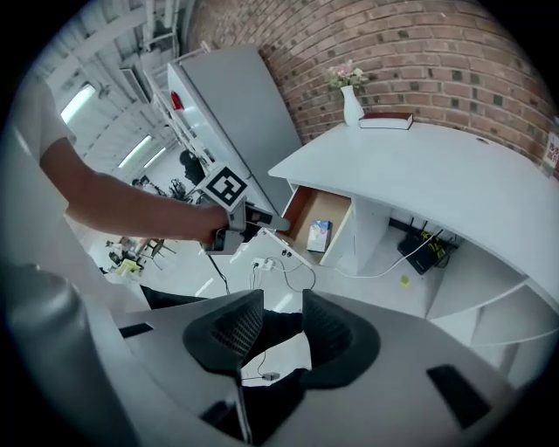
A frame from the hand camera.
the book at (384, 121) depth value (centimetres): 39.9
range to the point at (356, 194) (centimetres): 27.4
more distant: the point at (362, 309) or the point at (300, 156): point at (300, 156)
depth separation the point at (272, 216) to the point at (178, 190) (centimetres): 505.8
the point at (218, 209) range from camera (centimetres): 21.7
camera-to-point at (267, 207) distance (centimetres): 105.8
